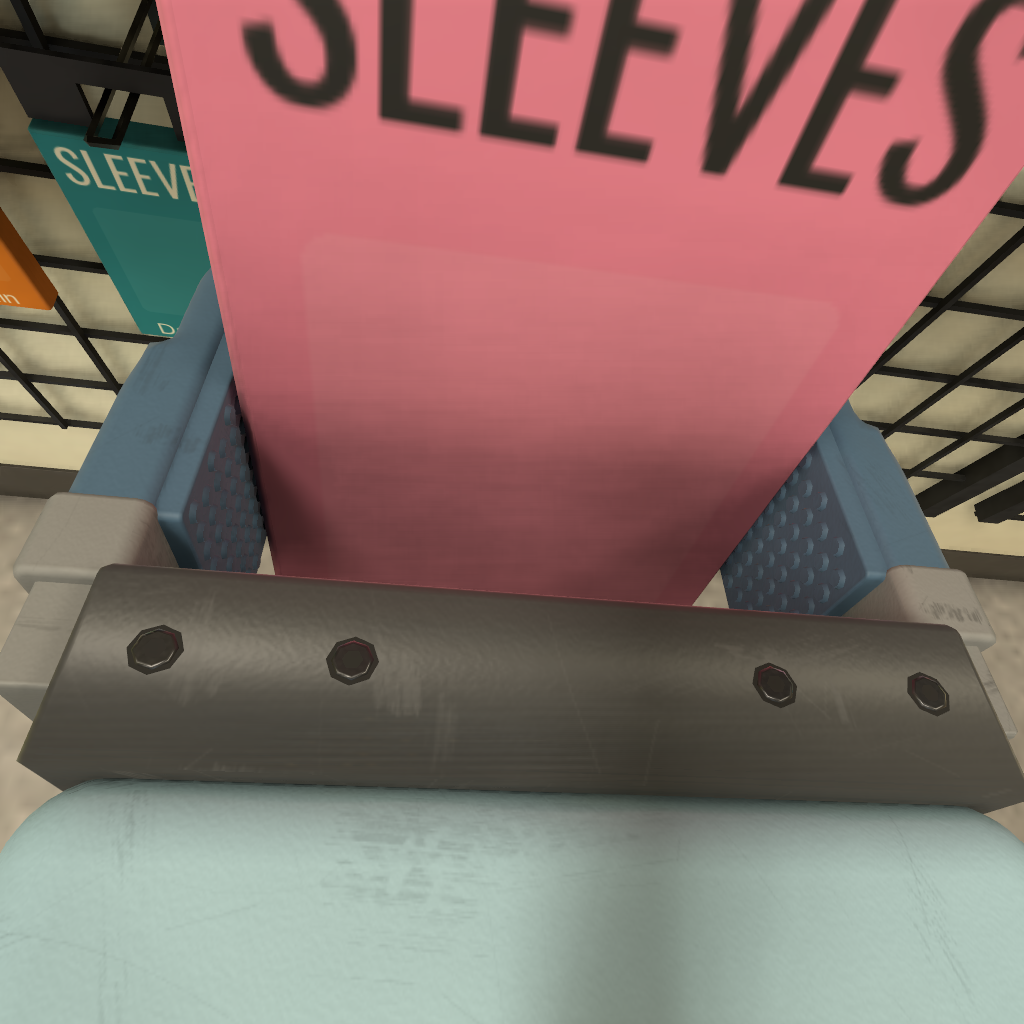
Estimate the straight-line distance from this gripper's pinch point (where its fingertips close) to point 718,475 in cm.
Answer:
4.4

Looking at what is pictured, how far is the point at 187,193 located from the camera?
30.8cm

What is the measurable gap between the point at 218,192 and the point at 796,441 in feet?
0.274

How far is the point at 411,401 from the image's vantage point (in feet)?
0.298

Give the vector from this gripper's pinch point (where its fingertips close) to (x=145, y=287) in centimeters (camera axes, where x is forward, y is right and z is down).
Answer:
(23.9, -20.7, -10.0)

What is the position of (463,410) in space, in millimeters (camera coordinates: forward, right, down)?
(93, -7, -14)

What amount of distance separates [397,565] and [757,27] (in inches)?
3.71

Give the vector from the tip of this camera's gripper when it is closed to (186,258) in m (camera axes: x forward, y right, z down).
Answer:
(0.217, -0.174, -0.108)

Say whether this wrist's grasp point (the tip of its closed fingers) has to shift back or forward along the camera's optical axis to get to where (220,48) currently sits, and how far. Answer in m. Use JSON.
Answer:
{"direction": "back", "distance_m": 0.071}

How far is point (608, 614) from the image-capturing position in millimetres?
70

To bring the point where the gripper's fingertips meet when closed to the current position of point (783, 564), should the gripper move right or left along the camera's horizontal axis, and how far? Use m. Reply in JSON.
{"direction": "right", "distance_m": 0.044}

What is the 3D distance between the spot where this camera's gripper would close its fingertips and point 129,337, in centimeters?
55.6

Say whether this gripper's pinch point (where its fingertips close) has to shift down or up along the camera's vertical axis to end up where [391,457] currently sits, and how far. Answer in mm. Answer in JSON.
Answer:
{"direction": "down", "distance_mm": 17}

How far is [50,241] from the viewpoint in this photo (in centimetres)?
48.1

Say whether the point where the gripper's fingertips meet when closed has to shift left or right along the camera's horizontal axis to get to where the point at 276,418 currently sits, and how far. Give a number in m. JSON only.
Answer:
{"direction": "left", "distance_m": 0.035}

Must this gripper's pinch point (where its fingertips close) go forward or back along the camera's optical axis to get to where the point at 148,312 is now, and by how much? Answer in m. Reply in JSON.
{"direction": "forward", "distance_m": 0.258}

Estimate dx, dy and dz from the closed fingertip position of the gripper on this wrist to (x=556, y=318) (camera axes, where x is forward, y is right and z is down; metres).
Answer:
(-0.048, 0.004, 0.002)

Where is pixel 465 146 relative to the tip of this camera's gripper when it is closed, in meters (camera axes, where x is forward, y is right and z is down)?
(-0.064, -0.006, -0.010)

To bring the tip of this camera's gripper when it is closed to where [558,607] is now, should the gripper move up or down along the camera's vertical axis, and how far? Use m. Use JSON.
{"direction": "down", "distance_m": 0.036}

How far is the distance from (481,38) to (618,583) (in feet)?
0.312
